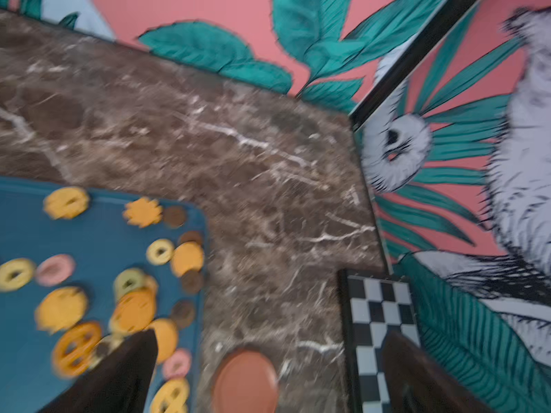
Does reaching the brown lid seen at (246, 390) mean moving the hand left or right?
I'm going with left.
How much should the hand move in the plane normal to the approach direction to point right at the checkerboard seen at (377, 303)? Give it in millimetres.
Move 177 mm right and 204 mm down.
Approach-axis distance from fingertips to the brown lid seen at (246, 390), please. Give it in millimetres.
Close to 96 mm.
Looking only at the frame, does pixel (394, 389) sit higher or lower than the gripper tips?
In the frame, pixel (394, 389) appears lower than the gripper tips.
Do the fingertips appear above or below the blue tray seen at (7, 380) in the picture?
The fingertips appear above the blue tray seen at (7, 380) in the picture.
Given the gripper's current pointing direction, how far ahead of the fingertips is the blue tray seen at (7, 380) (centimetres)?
Looks like 6.5 cm.
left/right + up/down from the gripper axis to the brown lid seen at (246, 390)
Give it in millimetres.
Move the gripper 26 mm left and 213 mm down.
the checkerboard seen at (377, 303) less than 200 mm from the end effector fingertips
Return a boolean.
False
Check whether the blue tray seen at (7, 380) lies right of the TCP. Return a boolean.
False
